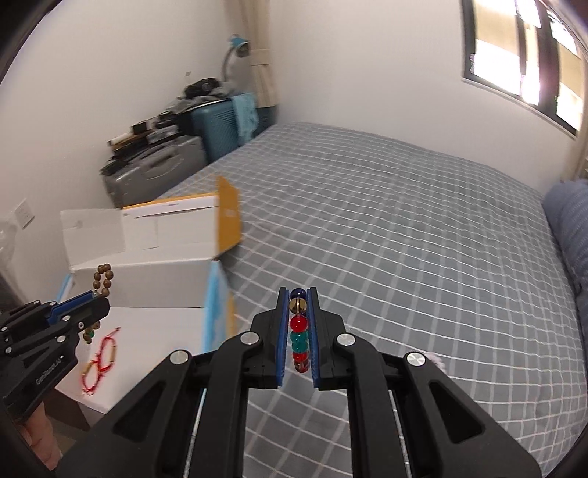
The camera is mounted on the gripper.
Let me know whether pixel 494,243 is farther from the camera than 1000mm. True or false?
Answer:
False
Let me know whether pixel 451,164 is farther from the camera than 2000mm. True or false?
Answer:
False
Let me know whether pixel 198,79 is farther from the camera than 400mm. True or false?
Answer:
True
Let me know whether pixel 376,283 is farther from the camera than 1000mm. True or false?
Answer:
False
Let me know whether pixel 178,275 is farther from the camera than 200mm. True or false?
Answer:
True
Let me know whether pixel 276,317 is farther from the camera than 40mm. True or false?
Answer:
True
